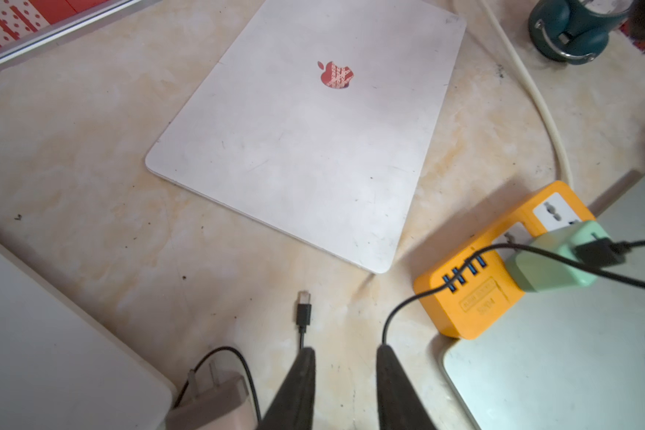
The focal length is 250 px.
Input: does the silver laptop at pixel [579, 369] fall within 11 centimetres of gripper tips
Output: No.
